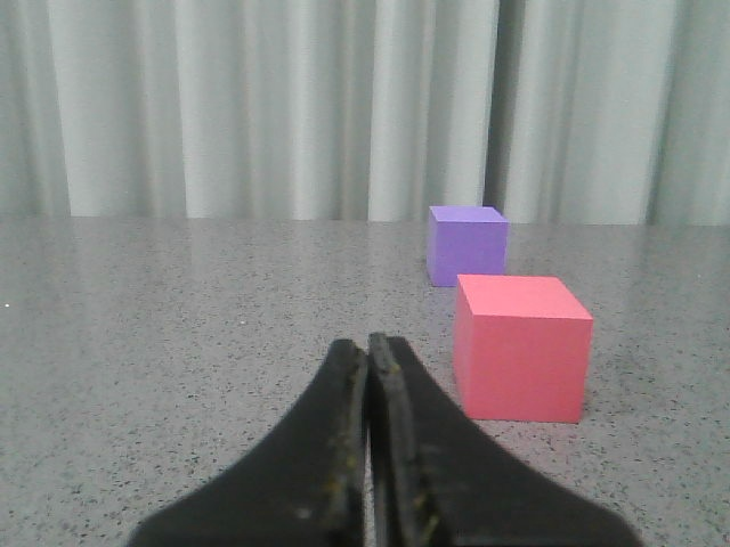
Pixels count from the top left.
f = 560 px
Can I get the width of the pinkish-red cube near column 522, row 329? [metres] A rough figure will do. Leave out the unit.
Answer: 0.07
